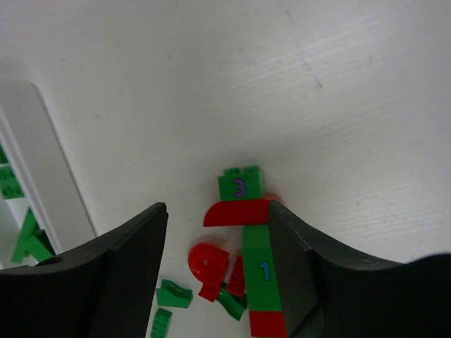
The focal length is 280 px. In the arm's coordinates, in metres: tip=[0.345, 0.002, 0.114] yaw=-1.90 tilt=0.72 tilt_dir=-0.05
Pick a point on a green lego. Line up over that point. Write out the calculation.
Green lego: at (238, 184)
Going straight down, the gripper lands at: (238, 182)
Gap right in the picture: about 0.000 m
Gap up in the picture: about -0.002 m
Picture right, in the arm's axes = (cos(yaw), sin(yaw)) = (cos(-1.90), sin(-1.90)) = (-0.323, -0.946)
Picture up, in the arm's axes = (-sin(yaw), cos(yaw)) = (0.946, -0.323)
Move = gap right * picture right + gap up * picture up = 0.000 * (-0.323, -0.946) + (-0.002) * (0.946, -0.323) = (-0.002, 0.001) m
New position = tip + move = (0.345, 0.002) + (-0.002, 0.001) = (0.343, 0.003) m
Distance to move = sqrt((-0.002)^2 + 0.001^2) = 0.002 m
Lined up before moving (within 0.02 m)? 0.002 < 0.02, so yes
